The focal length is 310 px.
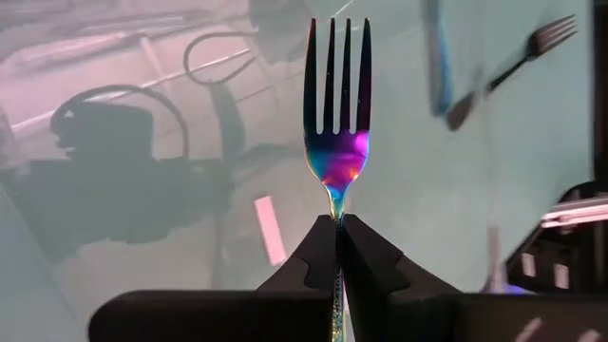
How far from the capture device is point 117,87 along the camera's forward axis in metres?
0.13

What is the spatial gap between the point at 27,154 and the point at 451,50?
26.6 centimetres

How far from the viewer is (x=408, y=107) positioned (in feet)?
0.72

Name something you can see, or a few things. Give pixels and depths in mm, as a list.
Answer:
- shiny iridescent blue-teal fork (336, 142): 104 mm

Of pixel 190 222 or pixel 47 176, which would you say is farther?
pixel 190 222

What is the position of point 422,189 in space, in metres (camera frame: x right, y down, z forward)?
(0.090, 0.012, 0.240)

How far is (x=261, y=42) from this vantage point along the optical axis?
159mm

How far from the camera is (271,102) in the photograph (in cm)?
16.6

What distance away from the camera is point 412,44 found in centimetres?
21.5

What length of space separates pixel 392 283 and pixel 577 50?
437 mm

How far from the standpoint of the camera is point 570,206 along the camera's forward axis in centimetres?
37.2

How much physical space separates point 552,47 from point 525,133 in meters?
0.09

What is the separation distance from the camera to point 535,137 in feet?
1.07

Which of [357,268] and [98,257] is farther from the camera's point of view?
[98,257]

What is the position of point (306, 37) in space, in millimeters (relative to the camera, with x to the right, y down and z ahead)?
(0, -76, 172)

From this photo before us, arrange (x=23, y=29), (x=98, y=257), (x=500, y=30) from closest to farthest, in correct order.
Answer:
(x=23, y=29)
(x=98, y=257)
(x=500, y=30)

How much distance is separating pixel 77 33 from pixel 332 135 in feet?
0.36

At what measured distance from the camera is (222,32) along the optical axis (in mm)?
148
